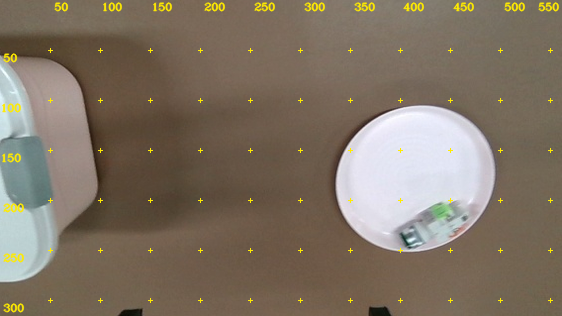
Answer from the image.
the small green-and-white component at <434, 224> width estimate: 4 centimeters
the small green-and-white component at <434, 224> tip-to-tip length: 9 centimeters
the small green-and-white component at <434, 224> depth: 45 centimeters
